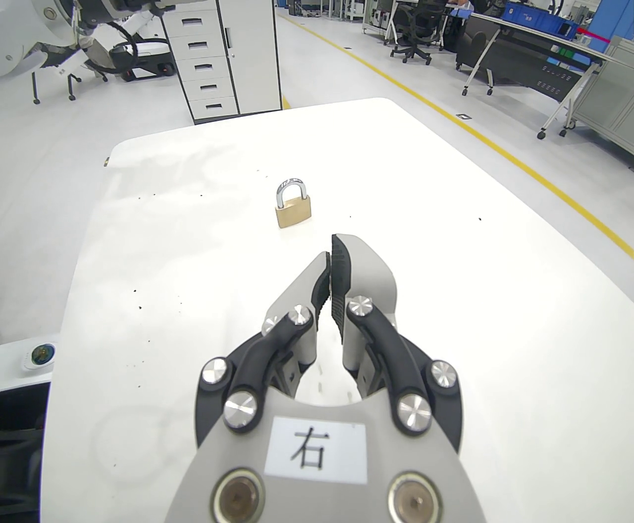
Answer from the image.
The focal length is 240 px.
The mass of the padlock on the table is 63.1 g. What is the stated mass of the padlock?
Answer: 63.1 g
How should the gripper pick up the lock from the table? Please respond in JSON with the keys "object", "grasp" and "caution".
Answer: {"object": "padlock", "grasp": "Close the jaws on opposite sides of the lock body.", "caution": "Approach slowly and grip firmly so that the smooth body does not slip."}
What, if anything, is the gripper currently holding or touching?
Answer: The gripper does not appear to be holding or touching anything.
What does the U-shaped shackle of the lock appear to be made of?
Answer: The shackle appears to be made of shiny, silver-coloured metal.
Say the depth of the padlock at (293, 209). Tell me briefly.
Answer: In camera coordinates, the padlock at (293, 209) has a depth of 29.2 cm.
